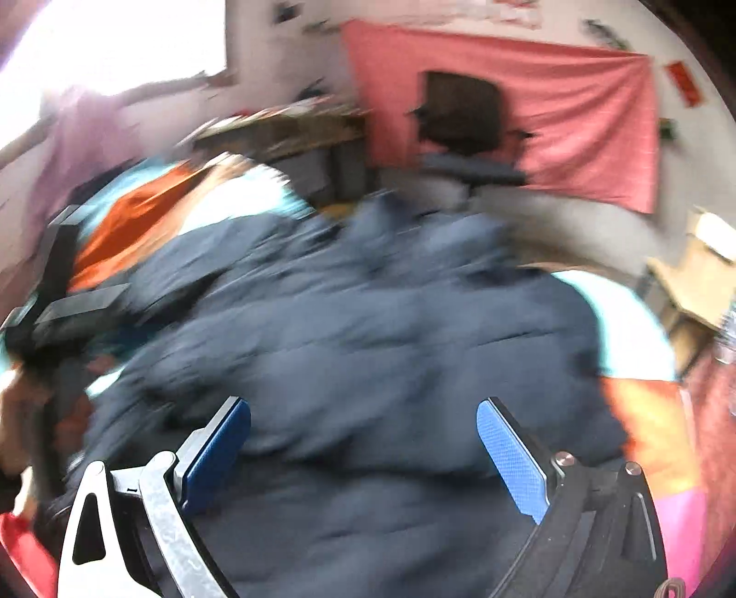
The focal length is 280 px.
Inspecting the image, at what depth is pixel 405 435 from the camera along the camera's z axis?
0.167 metres

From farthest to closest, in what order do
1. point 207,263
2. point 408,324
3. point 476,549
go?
point 207,263, point 408,324, point 476,549

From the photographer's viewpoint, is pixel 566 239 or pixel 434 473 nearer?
pixel 434 473

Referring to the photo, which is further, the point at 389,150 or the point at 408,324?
the point at 389,150

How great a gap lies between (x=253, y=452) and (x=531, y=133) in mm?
1471

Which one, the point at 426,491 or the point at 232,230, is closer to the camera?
the point at 426,491

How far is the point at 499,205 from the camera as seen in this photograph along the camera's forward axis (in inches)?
57.64

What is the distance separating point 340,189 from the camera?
178.8 centimetres

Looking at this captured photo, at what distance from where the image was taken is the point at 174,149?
71.4cm

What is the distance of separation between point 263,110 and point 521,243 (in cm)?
159.0

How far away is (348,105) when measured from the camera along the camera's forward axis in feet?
4.084

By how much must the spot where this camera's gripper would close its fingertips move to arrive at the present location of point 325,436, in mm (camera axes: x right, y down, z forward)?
(-26, 37, 37)

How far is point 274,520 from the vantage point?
0.139m

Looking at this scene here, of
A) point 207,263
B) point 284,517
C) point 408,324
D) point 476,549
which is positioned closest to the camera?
point 476,549

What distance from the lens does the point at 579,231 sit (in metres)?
1.300

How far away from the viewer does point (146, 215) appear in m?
0.466

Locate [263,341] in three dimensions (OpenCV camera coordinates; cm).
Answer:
(-8.3, 1.9, 22.1)

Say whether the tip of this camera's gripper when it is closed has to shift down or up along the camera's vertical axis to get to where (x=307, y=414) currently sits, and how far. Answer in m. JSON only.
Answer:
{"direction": "down", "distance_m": 0.026}

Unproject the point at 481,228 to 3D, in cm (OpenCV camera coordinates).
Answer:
(14.6, -11.3, 32.2)

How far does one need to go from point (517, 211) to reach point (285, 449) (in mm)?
1750

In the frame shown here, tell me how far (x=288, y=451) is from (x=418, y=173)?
1.718 m

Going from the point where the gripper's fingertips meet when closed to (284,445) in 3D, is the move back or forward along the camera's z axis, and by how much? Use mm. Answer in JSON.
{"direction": "forward", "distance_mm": 38}

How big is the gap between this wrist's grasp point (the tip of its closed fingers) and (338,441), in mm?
56

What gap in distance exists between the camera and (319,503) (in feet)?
0.491

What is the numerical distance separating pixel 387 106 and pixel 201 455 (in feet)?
5.639

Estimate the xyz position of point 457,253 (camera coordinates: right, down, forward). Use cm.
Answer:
(11.4, -8.0, 33.1)

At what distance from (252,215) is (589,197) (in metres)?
1.747
